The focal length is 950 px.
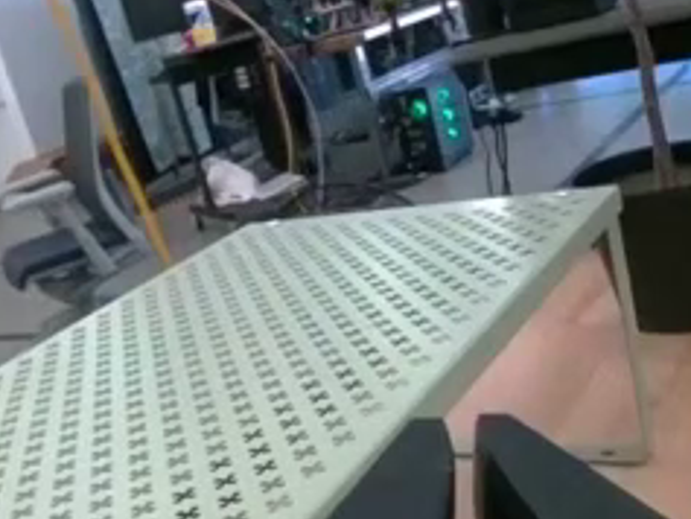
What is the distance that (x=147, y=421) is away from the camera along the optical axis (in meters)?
0.304

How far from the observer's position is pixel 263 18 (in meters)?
4.664

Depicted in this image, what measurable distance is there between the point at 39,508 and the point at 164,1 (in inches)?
179.74

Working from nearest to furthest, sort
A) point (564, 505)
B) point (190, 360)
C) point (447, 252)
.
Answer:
point (564, 505), point (190, 360), point (447, 252)

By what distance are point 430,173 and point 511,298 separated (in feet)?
15.139

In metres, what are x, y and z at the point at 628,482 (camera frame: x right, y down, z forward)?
(0.135, 0.106, 0.444)

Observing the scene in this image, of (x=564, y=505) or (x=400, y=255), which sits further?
(x=400, y=255)

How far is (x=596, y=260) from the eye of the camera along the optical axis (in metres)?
0.743

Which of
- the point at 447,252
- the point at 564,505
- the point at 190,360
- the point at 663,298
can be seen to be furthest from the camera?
the point at 663,298

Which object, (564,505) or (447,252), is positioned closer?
(564,505)

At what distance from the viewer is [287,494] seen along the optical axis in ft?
0.764

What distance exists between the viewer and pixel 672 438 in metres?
0.470

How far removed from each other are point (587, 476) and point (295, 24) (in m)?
5.009

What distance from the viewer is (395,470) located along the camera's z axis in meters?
0.088

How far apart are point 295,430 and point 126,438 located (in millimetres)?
59

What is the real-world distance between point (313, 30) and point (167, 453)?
4.890m

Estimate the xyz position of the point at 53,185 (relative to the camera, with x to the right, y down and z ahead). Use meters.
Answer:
(-1.081, -0.274, 3.525)

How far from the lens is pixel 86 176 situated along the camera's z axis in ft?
11.560

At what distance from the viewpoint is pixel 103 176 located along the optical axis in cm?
361.3

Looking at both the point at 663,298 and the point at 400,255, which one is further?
the point at 663,298

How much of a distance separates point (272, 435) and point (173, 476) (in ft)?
0.097

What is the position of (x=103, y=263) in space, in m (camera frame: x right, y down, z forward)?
(-0.872, 0.017, 3.421)

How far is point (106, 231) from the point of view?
11.553 ft
